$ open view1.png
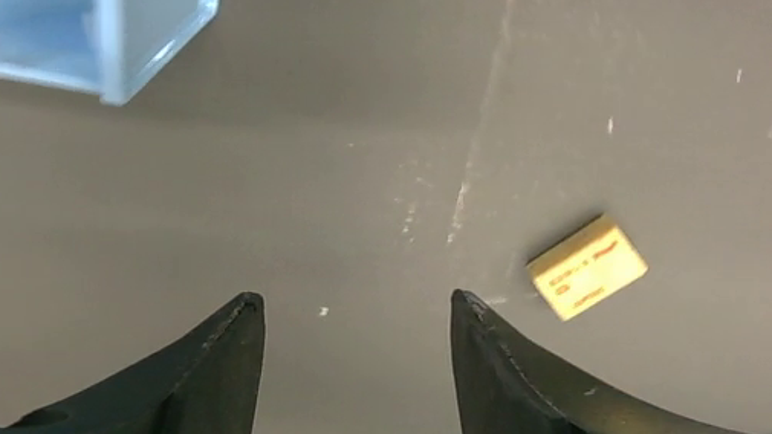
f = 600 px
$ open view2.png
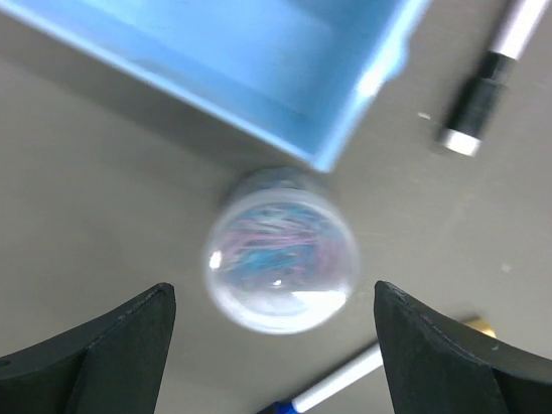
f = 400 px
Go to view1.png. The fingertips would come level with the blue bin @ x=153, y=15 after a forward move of 1.5 inches.
